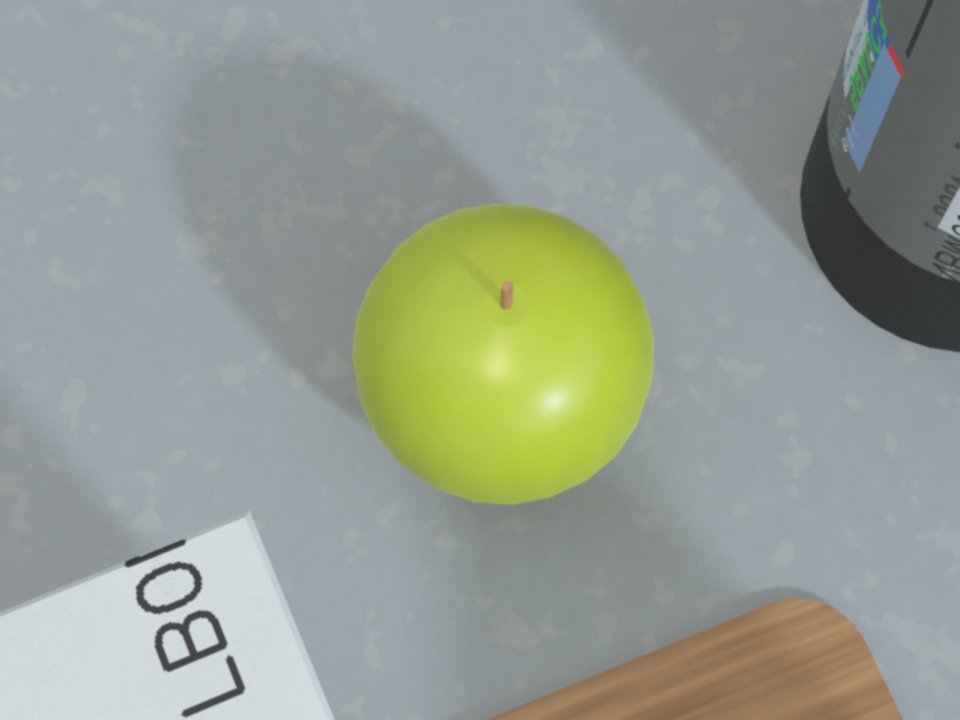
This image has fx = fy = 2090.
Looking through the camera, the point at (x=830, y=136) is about 46 cm away.
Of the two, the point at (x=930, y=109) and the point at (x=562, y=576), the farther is the point at (x=562, y=576).
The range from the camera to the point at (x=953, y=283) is 46 cm.
